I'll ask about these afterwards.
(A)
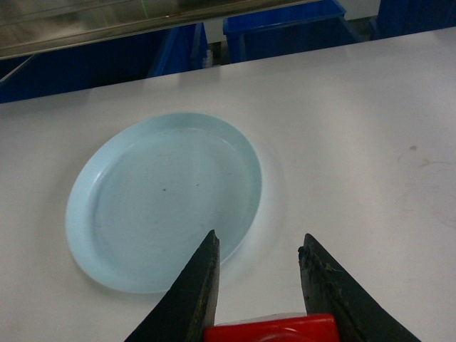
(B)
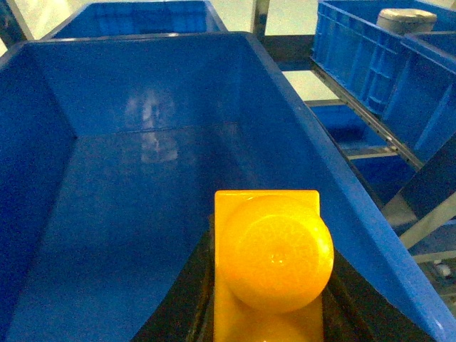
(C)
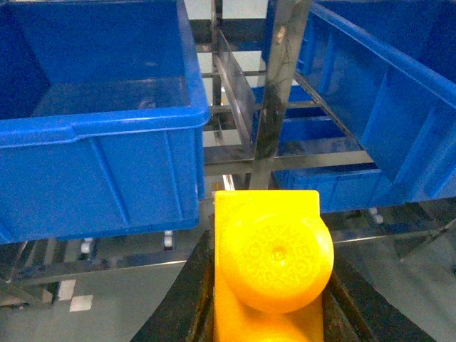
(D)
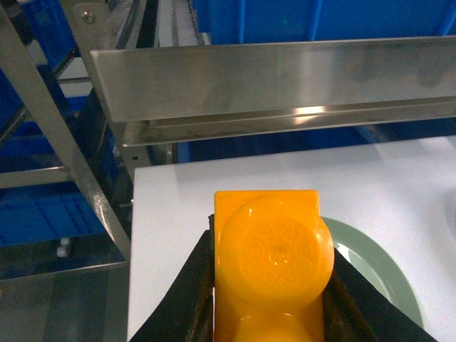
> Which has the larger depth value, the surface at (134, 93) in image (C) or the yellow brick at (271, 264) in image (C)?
The surface at (134, 93) in image (C) is the more distant one.
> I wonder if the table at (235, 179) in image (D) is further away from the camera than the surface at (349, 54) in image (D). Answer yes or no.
yes
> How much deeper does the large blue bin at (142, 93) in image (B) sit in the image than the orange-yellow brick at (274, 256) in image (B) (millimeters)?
Around 445 millimeters deeper.
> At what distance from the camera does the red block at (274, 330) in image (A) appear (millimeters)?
Roughly 63 millimeters from the viewpoint.
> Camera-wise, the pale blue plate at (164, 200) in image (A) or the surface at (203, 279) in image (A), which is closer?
The surface at (203, 279) in image (A) sits closer.
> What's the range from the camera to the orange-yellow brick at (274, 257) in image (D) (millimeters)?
Estimated at 68 millimeters.
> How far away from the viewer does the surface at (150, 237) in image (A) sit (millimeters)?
256 millimeters, roughly.
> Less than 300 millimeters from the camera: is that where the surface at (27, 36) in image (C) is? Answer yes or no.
no
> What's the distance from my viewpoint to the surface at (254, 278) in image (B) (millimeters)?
That's 63 millimeters.
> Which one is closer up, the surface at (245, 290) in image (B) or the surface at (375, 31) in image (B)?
Closer: the surface at (245, 290) in image (B)
